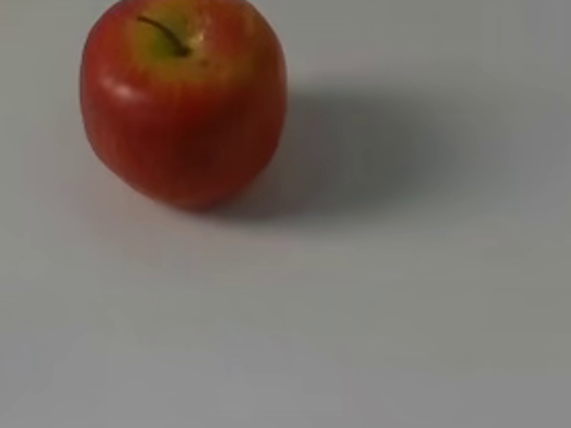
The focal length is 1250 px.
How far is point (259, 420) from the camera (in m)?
0.43
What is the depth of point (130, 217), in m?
0.49
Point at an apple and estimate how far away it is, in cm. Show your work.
Pixel: (181, 91)
Endpoints: (81, 96), (286, 96)
Apparent size = 286 − 81 = 205 px
Real size ≈ 7.5 cm
Depth = focal length × real size / apparent size = 1250 × 7.5 / 205 = 45.7 cm
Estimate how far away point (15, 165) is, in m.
0.50
